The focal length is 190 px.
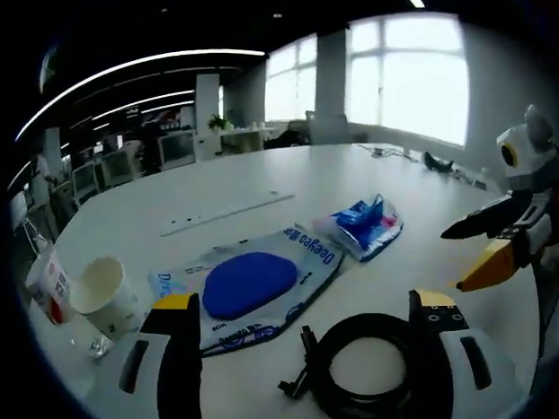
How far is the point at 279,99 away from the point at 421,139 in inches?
120.57

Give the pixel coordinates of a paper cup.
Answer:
(105,294)

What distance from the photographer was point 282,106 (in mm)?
3656

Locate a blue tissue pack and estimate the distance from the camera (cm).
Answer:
[366, 225], 27.0 cm

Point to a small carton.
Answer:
(48,285)

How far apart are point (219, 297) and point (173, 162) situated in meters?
2.13

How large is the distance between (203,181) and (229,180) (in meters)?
0.09

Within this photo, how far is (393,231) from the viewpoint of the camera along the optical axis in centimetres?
27.1

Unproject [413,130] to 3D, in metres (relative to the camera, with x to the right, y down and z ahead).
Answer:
(1.546, -0.952, 1.691)

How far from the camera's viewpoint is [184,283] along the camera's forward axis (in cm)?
18.3

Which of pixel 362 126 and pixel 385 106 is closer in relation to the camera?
pixel 385 106

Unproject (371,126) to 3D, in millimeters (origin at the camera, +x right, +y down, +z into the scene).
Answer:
(1209, -1126, 2177)

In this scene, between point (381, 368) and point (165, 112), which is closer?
point (381, 368)

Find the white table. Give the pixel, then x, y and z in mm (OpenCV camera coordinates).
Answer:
(288, 173), at (28, -111, 581)

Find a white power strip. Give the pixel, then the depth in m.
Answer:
(226,212), 0.365 m

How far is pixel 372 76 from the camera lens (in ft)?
6.16

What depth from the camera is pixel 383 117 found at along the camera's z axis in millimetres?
1989

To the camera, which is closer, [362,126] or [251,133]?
[362,126]

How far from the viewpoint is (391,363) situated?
0.10 metres

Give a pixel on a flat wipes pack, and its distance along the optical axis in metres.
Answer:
[249, 285], 0.186 metres

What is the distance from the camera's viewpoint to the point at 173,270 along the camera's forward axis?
192mm

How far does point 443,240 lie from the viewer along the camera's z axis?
0.24m

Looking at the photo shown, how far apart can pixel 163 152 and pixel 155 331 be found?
218.9 cm
